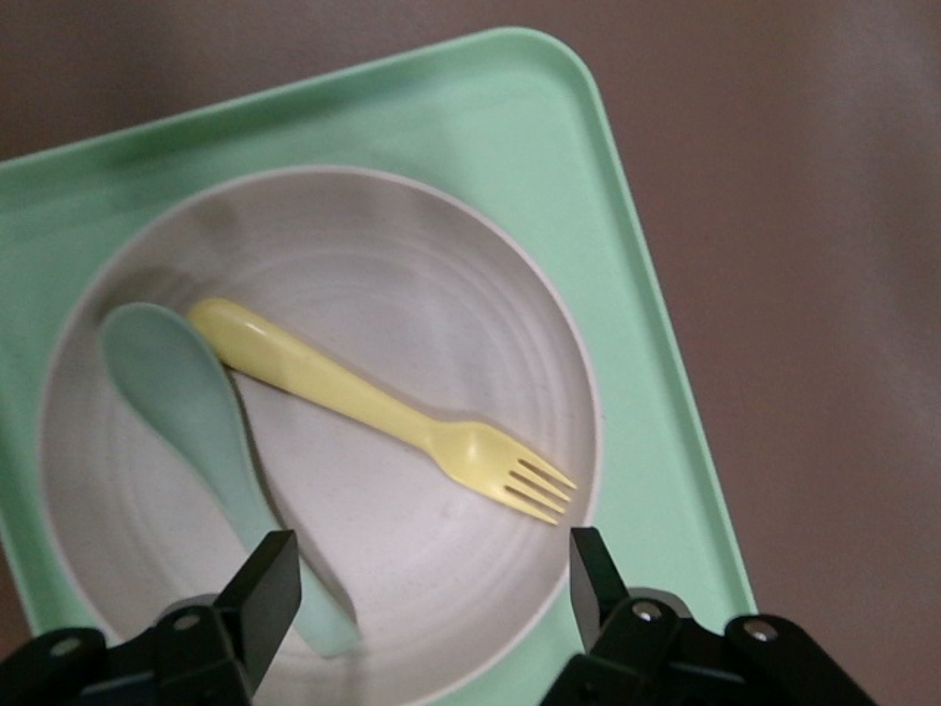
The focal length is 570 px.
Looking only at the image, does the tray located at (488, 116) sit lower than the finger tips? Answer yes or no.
no
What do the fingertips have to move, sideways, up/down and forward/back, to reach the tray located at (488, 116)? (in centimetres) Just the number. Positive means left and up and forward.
(-1.8, 14.9, 8.9)
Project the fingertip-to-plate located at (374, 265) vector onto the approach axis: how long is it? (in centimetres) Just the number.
6.8
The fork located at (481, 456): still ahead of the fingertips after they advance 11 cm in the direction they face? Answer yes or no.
no
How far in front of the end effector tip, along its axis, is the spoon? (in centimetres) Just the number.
4.2
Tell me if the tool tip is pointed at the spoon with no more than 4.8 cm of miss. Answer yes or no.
no
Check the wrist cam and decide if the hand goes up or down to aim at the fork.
up
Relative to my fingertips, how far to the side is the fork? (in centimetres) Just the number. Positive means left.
-1.4
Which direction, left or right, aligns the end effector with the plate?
left
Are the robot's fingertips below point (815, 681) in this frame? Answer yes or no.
no
